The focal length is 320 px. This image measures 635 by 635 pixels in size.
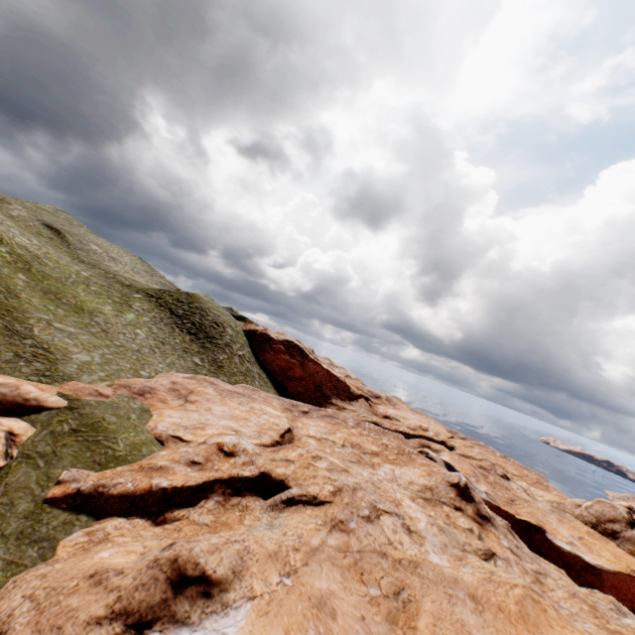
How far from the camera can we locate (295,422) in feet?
124

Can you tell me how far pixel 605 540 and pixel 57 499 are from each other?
191 ft

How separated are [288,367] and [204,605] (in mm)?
44685

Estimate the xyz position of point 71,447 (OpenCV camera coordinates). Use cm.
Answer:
(-1479, 786, 1912)

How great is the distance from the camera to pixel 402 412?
6769 centimetres

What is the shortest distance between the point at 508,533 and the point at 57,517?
36262mm

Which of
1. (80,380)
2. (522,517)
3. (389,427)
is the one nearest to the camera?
(80,380)

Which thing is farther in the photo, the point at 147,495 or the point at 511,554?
the point at 511,554

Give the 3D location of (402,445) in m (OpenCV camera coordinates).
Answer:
(10.82, 16.39, 40.50)

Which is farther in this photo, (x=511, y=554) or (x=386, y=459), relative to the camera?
(x=386, y=459)

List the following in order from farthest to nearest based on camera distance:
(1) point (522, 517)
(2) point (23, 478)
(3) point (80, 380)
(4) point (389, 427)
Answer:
(4) point (389, 427) > (1) point (522, 517) > (3) point (80, 380) > (2) point (23, 478)

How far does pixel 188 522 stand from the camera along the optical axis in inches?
687

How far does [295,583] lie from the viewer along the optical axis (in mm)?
13156

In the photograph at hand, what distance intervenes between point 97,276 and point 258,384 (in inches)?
1185

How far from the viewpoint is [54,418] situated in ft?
66.3

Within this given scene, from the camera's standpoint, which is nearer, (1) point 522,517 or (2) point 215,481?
(2) point 215,481

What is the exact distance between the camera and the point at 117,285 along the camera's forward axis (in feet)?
161

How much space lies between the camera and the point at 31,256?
3825cm

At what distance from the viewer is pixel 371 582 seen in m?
16.8

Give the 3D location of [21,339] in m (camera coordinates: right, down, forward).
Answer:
(-23.15, 1.74, 24.81)

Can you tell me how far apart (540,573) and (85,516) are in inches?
1330

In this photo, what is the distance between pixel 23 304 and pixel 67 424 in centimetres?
1575

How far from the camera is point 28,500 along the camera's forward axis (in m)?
15.8
